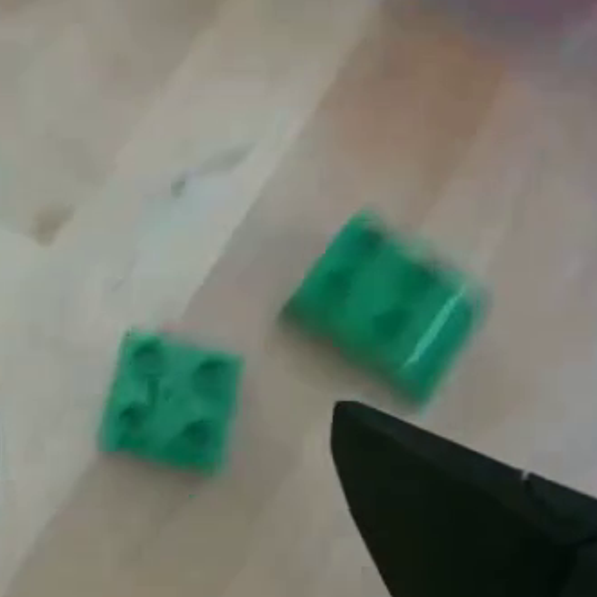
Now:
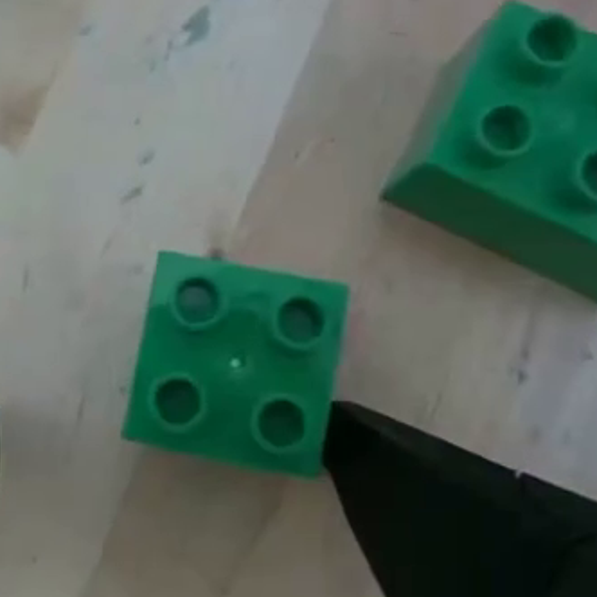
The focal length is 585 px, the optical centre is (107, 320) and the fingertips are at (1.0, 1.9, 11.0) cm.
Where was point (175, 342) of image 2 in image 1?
[132, 383]
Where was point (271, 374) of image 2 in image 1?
[192, 406]
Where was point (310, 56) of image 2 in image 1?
[245, 219]
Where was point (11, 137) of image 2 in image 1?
[44, 238]
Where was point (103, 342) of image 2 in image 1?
[79, 381]
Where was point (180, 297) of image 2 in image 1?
[137, 355]
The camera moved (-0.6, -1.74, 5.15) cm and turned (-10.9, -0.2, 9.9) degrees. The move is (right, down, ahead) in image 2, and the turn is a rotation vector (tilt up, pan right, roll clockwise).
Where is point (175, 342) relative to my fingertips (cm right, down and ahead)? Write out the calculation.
In image 1: (132, 383)
Lens distortion: small
Corrected for the turn = (132, 383) rotated by (10.9, 0.2, -9.9) degrees = (135, 266)
Parallax in y = 266 - 342 = -76 px
Pixels from centre = 266 - 320 = -54 px
Depth = (focal length * move down - pixels from centre * move ahead) / parallax = (585 * (-1.74) - (-54) * 5.15) / (-76) = (-1017.9 - (-278.1)) / (-76) = -739.8 / (-76) = 9.7 cm
Right of the camera = (x - centre x) * depth / focal length = (175 - 107) * 9.7 / 585 = 1.1 cm
Down from the camera = (y - centre y) * depth / focal length = (342 - 320) * 9.7 / 585 = 0.4 cm
Offset = (right, down, depth) - fingertips = (1.1, 0.4, 9.7) - (1.0, 1.9, 11.0) = (0.1, -1.5, -1.3) cm
Between the fingers? no
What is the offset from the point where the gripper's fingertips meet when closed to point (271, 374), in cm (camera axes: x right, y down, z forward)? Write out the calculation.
In image 1: (192, 406)
Lens distortion: small
Corrected for the turn = (192, 406) rotated by (10.9, 0.2, -9.9) degrees = (197, 279)
Parallax in y = 279 - 374 = -95 px
Pixels from centre = 279 - 320 = -41 px
Depth = (focal length * move down - pixels from centre * move ahead) / parallax = (585 * (-1.74) - (-41) * 5.15) / (-95) = (-1017.9 - (-211.15)) / (-95) = -806.75 / (-95) = 8.5 cm
Right of the camera = (x - centre x) * depth / focal length = (271 - 107) * 8.5 / 585 = 2.4 cm
Down from the camera = (y - centre y) * depth / focal length = (374 - 320) * 8.5 / 585 = 0.8 cm
Offset = (right, down, depth) - fingertips = (2.4, 0.8, 8.5) - (1.0, 1.9, 11.0) = (1.4, -1.1, -2.5) cm
Between the fingers? no
